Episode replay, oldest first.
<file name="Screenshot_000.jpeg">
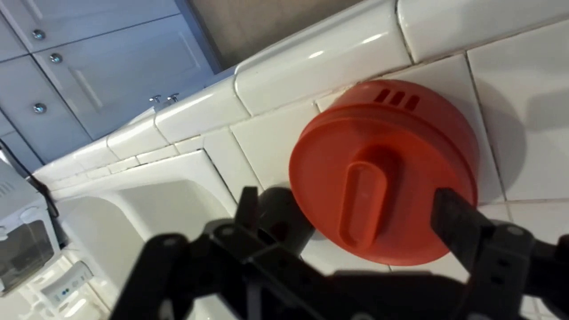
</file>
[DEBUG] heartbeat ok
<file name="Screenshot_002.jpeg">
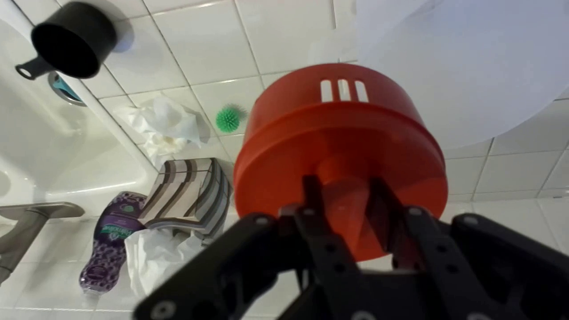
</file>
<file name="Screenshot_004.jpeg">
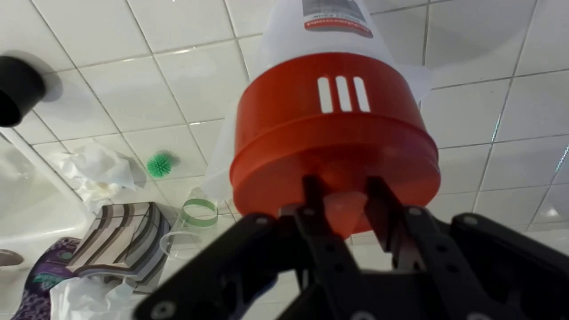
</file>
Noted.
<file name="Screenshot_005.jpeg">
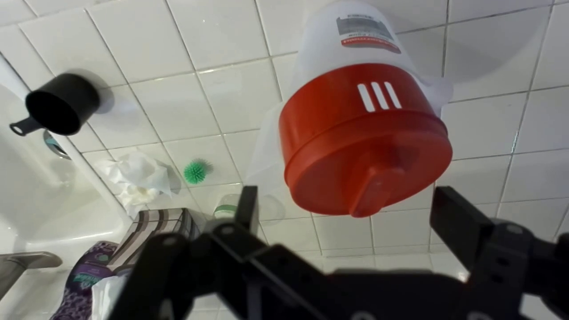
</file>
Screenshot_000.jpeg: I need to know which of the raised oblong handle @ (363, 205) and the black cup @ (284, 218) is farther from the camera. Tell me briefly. Farther: the black cup
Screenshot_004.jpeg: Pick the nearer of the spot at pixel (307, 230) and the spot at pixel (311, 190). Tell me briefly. The spot at pixel (307, 230) is closer to the camera.
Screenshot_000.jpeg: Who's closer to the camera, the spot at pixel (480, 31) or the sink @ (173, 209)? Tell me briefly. The nearer one is the spot at pixel (480, 31).
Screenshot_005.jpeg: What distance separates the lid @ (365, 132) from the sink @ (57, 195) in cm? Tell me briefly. Roughly 103.1 cm.
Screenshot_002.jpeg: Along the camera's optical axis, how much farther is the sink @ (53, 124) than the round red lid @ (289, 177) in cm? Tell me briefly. Around 70.8 cm, I think.
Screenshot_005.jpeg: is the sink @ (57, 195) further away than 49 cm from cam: yep
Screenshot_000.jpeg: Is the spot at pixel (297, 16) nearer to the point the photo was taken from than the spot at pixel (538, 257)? nope
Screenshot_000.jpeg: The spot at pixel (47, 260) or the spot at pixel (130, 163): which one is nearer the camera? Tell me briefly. I'd say the spot at pixel (130, 163).
